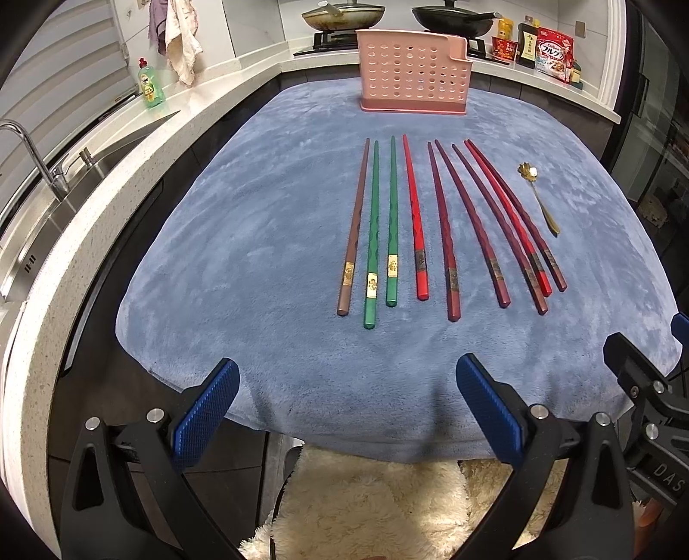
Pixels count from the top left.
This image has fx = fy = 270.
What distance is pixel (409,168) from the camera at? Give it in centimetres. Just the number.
25.8

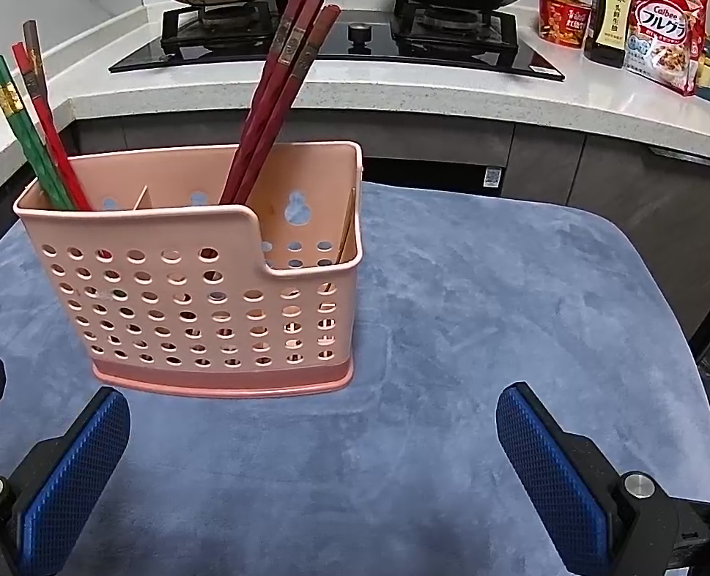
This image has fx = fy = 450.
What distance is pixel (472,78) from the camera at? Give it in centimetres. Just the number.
59.3

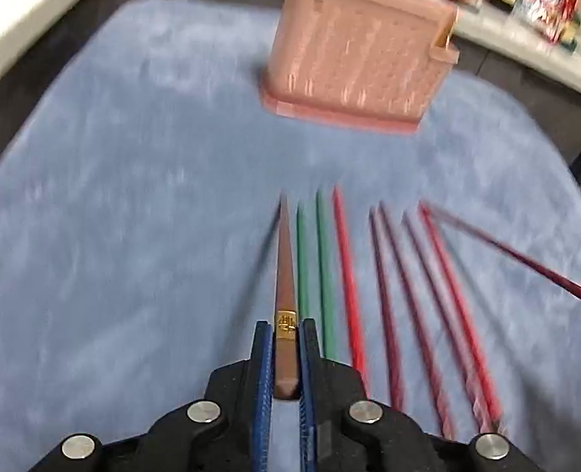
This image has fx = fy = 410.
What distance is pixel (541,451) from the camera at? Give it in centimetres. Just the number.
23.6

